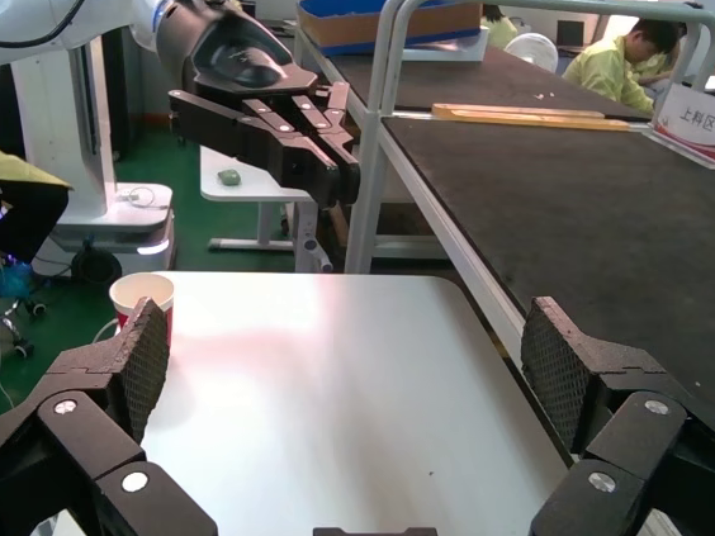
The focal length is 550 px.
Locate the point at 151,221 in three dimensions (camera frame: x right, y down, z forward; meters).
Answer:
(-0.838, -0.190, 2.181)

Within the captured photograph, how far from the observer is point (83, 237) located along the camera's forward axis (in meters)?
2.14

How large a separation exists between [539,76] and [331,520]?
1.43 m

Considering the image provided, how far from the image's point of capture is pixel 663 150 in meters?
1.08

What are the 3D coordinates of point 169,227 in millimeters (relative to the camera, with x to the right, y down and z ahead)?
(-810, -174, 2311)

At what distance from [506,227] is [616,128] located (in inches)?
24.71

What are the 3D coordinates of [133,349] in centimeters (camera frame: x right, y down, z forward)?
(-5.0, 1.8, 11.8)

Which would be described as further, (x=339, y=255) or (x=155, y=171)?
(x=155, y=171)

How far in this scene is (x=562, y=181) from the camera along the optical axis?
0.89 metres

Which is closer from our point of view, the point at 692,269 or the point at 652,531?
the point at 652,531

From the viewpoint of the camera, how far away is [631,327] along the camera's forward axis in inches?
21.77

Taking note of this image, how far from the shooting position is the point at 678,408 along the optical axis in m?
0.10

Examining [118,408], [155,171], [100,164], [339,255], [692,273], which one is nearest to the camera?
[118,408]

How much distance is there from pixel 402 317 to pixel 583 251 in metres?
0.32

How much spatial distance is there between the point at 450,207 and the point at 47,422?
70.9 centimetres

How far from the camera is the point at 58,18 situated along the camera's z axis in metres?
0.49

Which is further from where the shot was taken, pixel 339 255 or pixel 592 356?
pixel 339 255

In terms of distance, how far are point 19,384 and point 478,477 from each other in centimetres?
164.3

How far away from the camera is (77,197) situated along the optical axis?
2.09 metres

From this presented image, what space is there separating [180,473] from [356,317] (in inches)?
15.43

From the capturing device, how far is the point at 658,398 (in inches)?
4.18

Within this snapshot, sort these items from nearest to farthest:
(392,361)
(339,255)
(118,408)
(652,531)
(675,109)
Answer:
(118,408)
(652,531)
(392,361)
(675,109)
(339,255)

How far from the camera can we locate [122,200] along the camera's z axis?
2303mm
